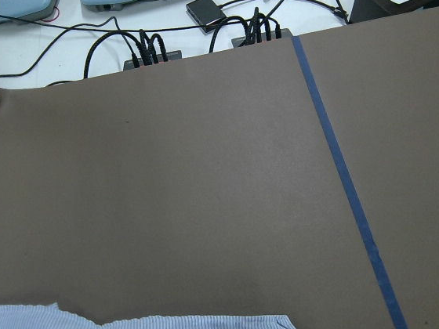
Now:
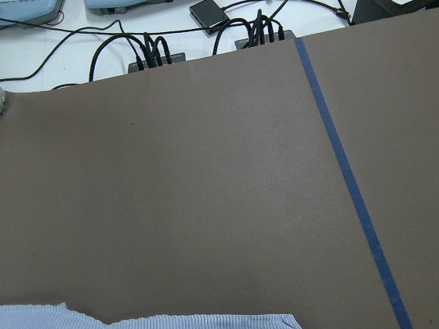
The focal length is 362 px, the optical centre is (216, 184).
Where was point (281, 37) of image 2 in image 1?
[278, 36]
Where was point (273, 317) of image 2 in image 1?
[268, 318]
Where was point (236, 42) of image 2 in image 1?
[233, 40]
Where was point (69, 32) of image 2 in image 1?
[64, 29]
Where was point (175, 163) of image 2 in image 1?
[170, 162]
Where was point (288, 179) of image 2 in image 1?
[284, 179]
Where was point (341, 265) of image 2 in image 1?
[336, 265]
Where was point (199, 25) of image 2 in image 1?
[196, 23]
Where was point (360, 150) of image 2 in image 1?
[356, 150]
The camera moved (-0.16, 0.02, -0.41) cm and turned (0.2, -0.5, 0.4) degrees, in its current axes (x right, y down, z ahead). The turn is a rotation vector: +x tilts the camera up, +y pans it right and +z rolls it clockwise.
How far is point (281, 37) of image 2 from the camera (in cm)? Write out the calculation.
Match in image 1: (278, 36)
Lens distortion: small
Without the rotation = (278, 36) rotated by (-0.2, 0.5, -0.4) degrees = (280, 37)
Parallax in x = 280 − 281 = -1 px, too small to triangulate
Estimated depth ≈ 54.5 cm
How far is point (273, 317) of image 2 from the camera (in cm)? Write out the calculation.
Match in image 1: (268, 318)
Lens distortion: small
Without the rotation = (268, 318) rotated by (-0.2, 0.5, -0.4) degrees = (272, 319)
Parallax in y = 319 − 317 = 2 px, too small to triangulate
Estimated depth ≈ 30.7 cm
